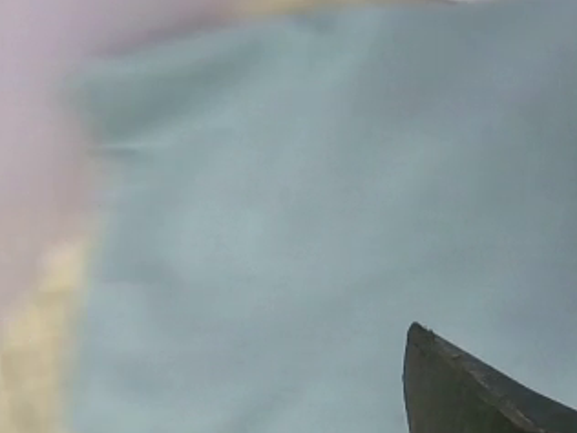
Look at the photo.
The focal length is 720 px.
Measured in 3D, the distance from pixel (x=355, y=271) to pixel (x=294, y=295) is 0.033 metres.
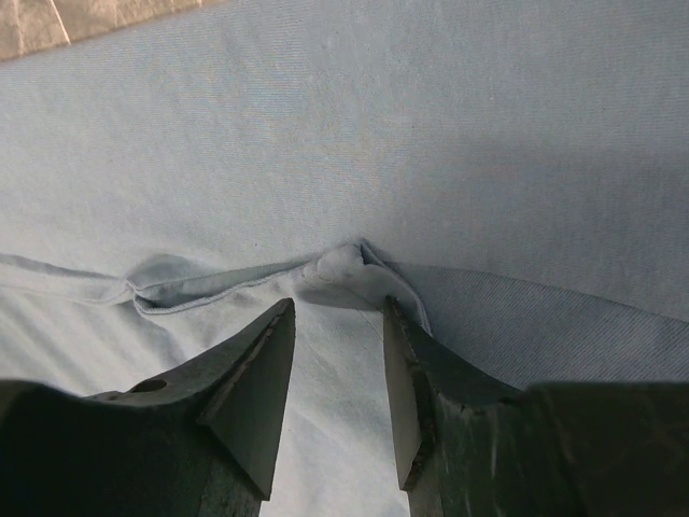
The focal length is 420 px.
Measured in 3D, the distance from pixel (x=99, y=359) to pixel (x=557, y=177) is 0.279 metres.
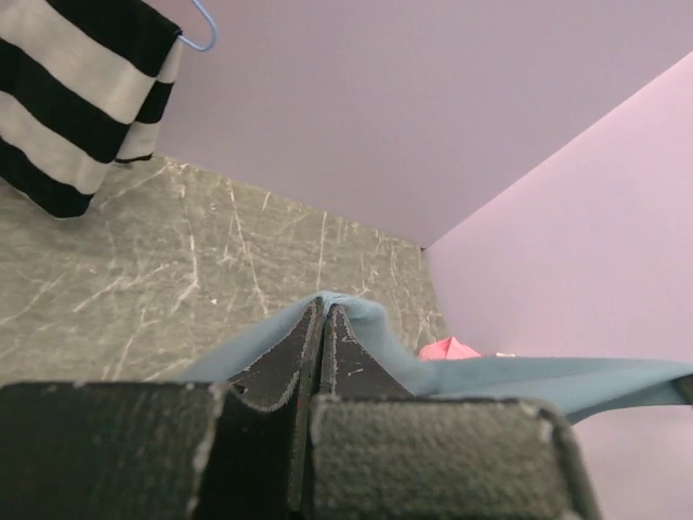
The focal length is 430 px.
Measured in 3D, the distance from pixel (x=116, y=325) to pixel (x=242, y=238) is 0.282 metres.
